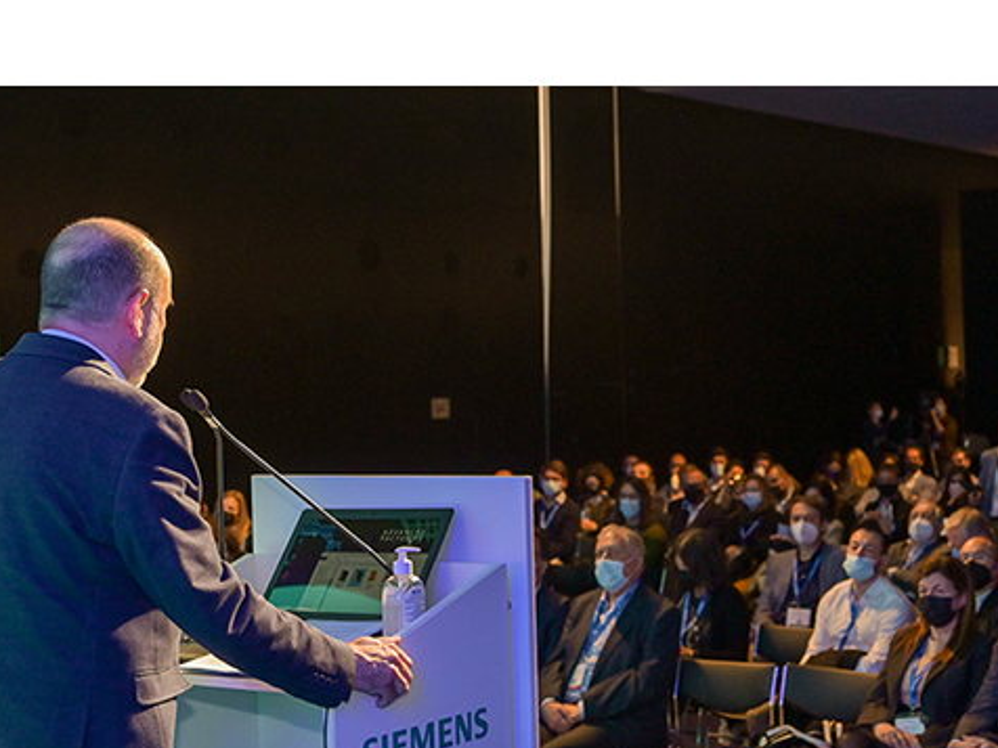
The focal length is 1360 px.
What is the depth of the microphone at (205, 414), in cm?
265.6
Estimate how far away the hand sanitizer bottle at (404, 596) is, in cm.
300.0
